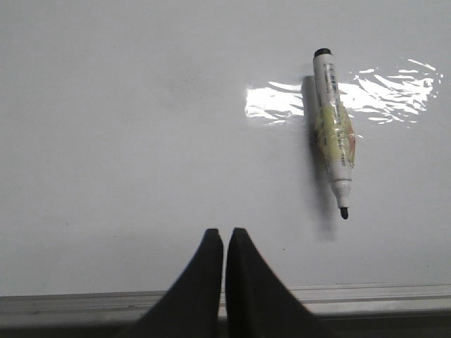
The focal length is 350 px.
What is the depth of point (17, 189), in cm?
25.8
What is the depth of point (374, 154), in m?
0.27
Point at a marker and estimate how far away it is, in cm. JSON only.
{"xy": [335, 137], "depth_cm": 24.4}
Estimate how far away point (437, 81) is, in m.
0.29
